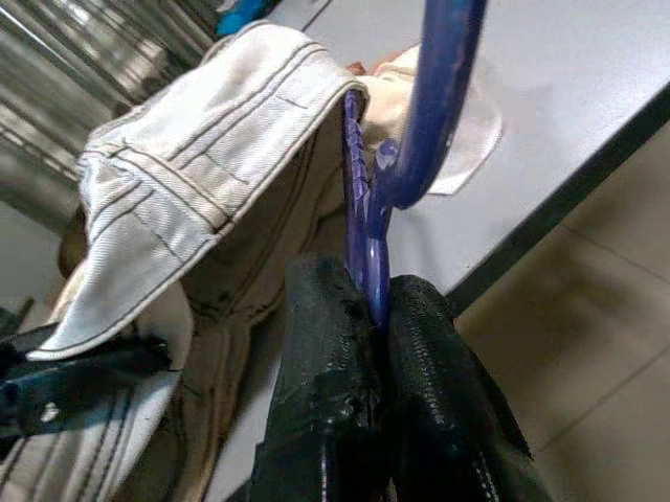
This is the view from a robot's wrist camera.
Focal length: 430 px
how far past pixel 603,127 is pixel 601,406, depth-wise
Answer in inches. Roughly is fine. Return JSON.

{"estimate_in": 23}

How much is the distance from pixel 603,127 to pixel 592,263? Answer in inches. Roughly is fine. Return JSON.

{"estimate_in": 33}

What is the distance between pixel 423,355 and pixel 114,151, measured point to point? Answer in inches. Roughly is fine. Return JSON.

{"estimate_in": 6}

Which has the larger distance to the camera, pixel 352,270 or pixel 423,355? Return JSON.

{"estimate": "pixel 352,270"}

